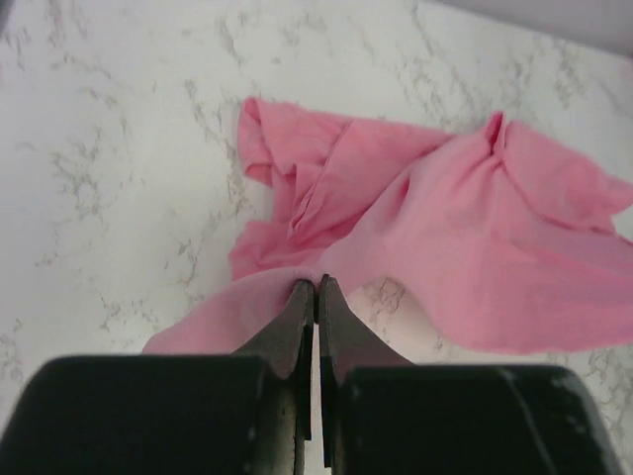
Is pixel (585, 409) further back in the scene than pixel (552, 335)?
no
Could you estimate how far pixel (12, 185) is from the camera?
369 mm
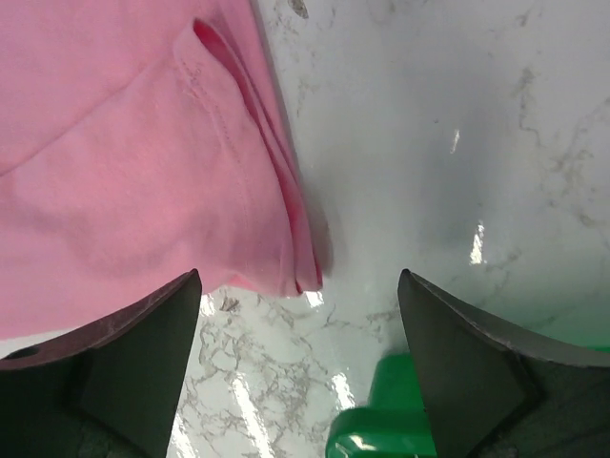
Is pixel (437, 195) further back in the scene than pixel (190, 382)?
no
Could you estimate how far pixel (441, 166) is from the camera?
153 mm
